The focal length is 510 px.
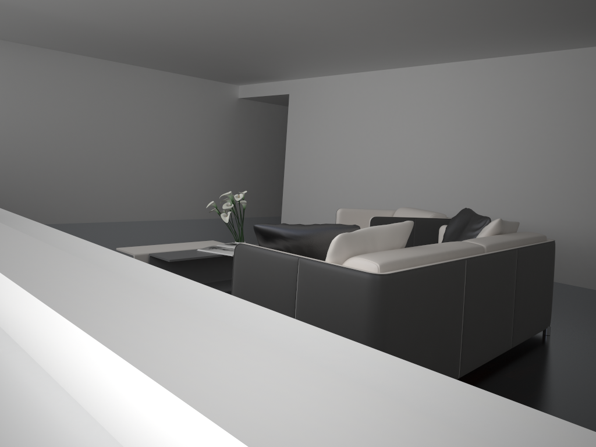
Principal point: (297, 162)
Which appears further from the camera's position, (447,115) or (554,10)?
(447,115)

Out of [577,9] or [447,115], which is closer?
[577,9]

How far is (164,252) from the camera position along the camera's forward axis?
410cm

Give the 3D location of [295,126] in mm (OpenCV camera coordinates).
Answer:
(-43, -588, 8503)

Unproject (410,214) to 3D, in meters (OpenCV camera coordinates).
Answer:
(1.13, 0.53, 5.16)

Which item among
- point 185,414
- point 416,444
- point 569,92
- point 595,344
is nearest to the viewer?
point 416,444

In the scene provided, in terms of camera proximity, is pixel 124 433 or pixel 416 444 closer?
pixel 416 444

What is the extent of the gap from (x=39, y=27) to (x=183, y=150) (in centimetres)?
334

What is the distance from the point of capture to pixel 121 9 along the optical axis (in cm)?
506

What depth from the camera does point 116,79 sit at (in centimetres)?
800

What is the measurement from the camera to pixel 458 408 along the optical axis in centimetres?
46

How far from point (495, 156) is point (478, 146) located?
235 millimetres

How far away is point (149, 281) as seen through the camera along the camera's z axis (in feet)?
2.80

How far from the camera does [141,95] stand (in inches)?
327

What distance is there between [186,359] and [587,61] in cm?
600

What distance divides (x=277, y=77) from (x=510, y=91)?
3835 millimetres

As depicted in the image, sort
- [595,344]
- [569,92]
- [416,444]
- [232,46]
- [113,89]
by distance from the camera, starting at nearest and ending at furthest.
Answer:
[416,444] < [595,344] < [569,92] < [232,46] < [113,89]

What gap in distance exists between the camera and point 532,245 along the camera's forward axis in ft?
10.8

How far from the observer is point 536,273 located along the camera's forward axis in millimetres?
3344

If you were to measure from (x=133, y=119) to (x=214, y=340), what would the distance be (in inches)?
325

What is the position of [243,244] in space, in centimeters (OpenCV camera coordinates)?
(-28, 42, 262)

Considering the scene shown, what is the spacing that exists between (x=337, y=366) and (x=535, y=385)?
2650 mm

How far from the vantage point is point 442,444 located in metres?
0.28
